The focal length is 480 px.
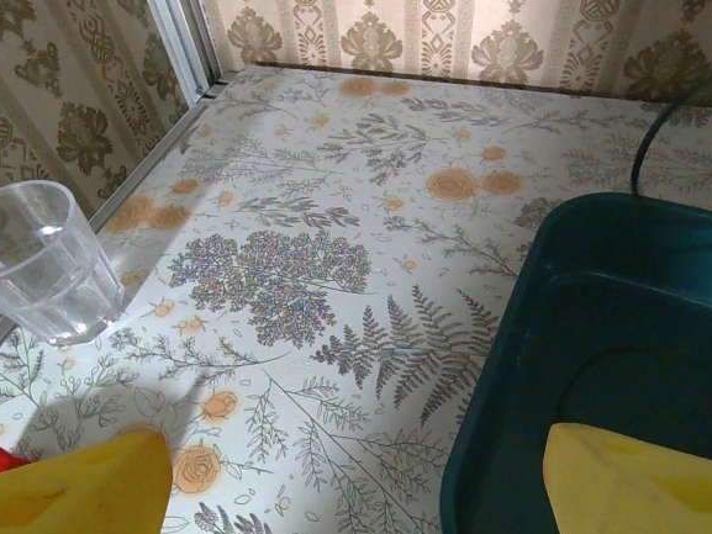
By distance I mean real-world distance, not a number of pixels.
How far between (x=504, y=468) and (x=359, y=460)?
0.078 metres

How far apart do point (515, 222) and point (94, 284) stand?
30.6cm

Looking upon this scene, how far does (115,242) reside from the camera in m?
0.395

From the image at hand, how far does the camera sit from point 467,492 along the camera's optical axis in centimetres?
23.3

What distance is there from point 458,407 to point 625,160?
0.268 meters

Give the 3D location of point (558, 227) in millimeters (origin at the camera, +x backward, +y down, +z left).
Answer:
(-286, -23, -119)

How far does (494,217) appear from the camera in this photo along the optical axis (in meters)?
0.376

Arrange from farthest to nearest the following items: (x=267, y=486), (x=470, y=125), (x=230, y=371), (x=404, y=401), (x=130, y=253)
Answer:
(x=470, y=125) → (x=130, y=253) → (x=230, y=371) → (x=404, y=401) → (x=267, y=486)

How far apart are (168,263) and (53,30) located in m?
0.242

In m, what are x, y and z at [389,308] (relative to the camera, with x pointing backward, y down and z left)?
(-0.329, 0.029, -0.023)

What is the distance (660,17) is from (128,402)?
51.7 cm

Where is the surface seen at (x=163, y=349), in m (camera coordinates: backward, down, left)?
(-0.324, 0.057, 0.132)

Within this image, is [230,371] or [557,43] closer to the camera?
[230,371]

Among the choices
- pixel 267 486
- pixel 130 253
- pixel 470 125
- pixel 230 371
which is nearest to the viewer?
pixel 267 486

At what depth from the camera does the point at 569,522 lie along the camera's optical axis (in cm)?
8.5

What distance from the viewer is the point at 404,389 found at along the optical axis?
0.292m

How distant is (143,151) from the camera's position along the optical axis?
54.7 cm

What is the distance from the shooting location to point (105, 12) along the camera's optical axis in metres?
0.467

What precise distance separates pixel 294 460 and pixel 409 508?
6.8 centimetres

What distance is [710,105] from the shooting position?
45.3cm

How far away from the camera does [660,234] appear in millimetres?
291

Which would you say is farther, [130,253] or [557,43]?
[557,43]

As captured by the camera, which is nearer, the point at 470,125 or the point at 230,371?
the point at 230,371
